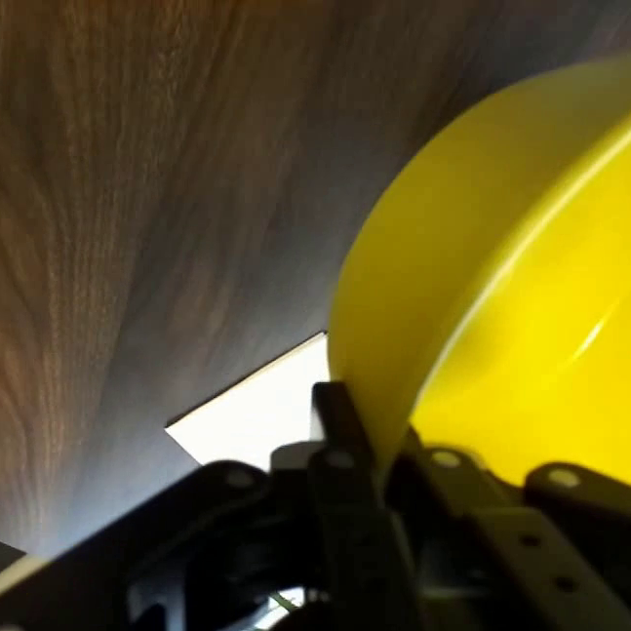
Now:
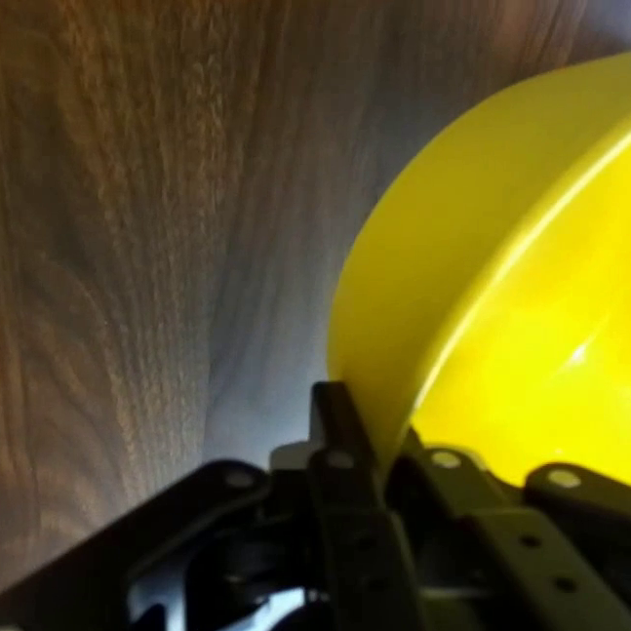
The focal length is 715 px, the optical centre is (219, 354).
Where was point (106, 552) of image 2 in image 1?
on the gripper
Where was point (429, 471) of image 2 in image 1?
on the gripper
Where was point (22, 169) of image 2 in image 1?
[12, 99]
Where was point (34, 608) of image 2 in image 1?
on the gripper
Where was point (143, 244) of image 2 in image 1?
[95, 178]
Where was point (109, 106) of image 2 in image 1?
[88, 69]
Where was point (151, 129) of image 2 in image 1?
[117, 93]
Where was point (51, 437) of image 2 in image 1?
out of view
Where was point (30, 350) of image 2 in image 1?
out of view
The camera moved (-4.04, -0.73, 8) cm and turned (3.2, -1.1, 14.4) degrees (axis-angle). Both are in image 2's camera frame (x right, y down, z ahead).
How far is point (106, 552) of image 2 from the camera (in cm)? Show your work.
Match in image 1: it moves with the camera, so can't triangulate
Estimated depth ≈ 10.0 cm
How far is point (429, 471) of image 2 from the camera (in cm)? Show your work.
Match in image 1: it moves with the camera, so can't triangulate
Estimated depth ≈ 12.4 cm
